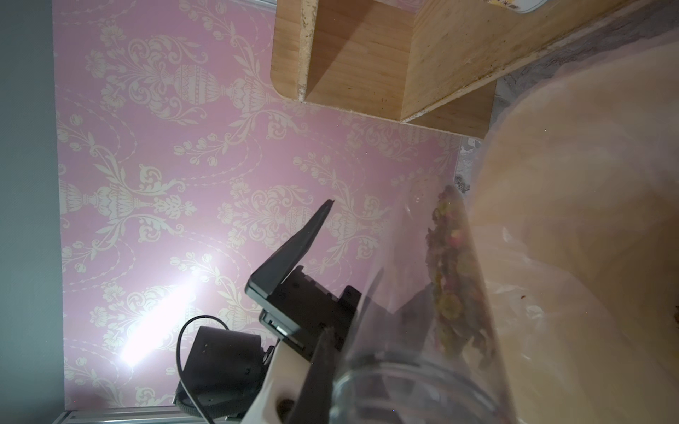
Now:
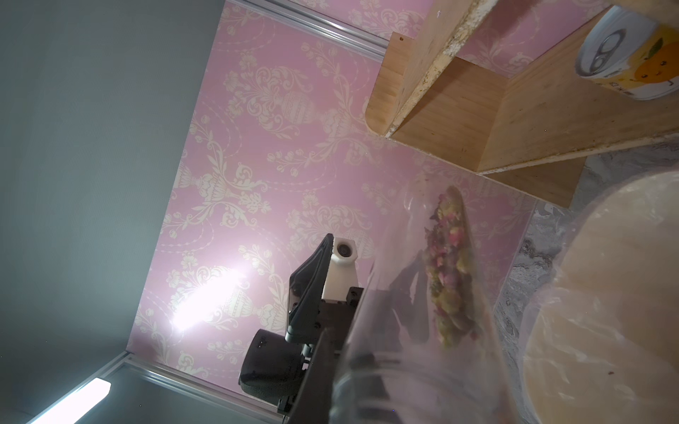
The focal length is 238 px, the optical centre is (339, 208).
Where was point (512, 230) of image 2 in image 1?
[445, 170]
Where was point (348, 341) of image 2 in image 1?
on the gripper
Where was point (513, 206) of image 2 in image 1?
[442, 147]
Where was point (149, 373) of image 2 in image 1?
[103, 422]
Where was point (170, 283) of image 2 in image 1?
[97, 323]
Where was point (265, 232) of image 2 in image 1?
[197, 236]
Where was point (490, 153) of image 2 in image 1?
[409, 98]
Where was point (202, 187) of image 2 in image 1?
[101, 204]
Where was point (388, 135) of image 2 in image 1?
[301, 98]
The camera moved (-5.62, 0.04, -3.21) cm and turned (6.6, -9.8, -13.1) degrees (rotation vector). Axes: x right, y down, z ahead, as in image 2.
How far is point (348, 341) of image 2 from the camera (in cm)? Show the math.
In image 1: it moves with the camera, so can't triangulate
Depth: about 9.0 cm
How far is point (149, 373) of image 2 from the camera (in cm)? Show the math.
In image 1: (103, 422)
Lens distortion: small, but non-square pixels can throw off triangulation
Depth: about 69.8 cm
